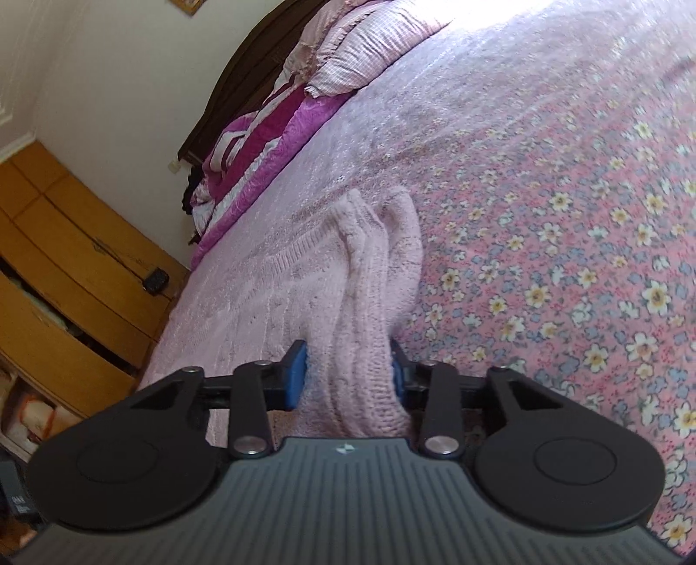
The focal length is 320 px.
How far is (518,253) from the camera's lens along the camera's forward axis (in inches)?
4.99

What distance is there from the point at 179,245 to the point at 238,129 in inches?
52.84

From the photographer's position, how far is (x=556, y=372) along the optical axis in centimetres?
8.4

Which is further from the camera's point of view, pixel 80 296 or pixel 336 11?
pixel 80 296

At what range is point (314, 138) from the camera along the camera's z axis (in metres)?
0.932

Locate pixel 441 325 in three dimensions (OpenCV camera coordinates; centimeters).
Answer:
(4.1, 2.3, 13.6)

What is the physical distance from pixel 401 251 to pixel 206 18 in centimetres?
217.9

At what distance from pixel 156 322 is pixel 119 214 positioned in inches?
41.27

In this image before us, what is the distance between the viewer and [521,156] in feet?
0.533

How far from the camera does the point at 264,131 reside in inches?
55.53

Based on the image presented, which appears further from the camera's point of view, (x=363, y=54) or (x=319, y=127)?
(x=319, y=127)

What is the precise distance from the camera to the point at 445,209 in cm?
18.8

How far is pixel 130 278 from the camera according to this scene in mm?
2153

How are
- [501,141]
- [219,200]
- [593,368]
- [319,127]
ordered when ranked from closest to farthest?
[593,368] → [501,141] → [319,127] → [219,200]

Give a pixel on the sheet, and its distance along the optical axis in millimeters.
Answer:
(565,260), 105 millimeters

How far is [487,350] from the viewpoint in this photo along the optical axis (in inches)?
4.37

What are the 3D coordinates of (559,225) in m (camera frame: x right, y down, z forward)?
(0.091, -0.020, 0.117)

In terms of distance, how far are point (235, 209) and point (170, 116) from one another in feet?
4.329
